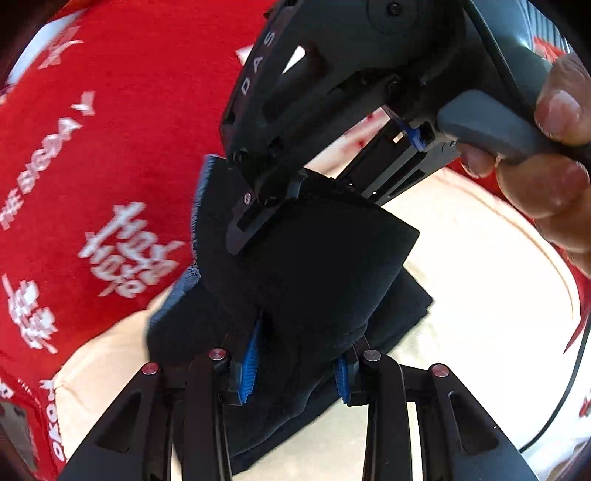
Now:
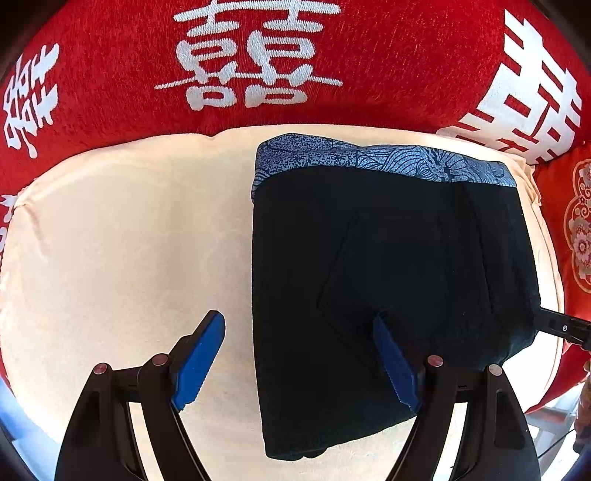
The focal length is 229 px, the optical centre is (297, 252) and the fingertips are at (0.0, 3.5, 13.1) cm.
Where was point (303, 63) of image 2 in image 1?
[155, 245]
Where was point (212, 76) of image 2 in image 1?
[122, 277]
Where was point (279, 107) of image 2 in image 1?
[169, 275]
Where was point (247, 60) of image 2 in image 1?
[130, 260]
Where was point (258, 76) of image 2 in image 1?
[142, 265]
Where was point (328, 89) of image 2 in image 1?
[180, 249]
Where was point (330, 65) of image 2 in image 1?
[167, 236]
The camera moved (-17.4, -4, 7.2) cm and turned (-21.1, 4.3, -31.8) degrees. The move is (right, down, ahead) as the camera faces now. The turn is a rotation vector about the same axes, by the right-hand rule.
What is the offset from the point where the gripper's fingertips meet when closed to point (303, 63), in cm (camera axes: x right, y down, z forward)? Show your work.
In image 1: (155, 245)
Lens distortion: too large to triangulate
Depth by eye ≈ 16.8 cm
Right of the camera ≈ 0.6 cm
Down from the camera ≈ -18.4 cm
Offset = (right, down, depth) - fingertips = (0.6, -18.4, 16.8) - (0.0, 3.5, 13.1) = (0.6, -21.9, 3.7) cm
Between the fingers? no
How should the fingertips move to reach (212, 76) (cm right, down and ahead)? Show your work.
In image 1: (122, 277)
Lens distortion: too large to triangulate
Depth by eye ≈ 17.4 cm
Right of the camera ≈ -8.9 cm
Down from the camera ≈ -18.3 cm
Offset = (right, down, depth) - fingertips = (-8.9, -18.3, 17.4) - (0.0, 3.5, 13.1) = (-8.9, -21.8, 4.3) cm
Between the fingers? no
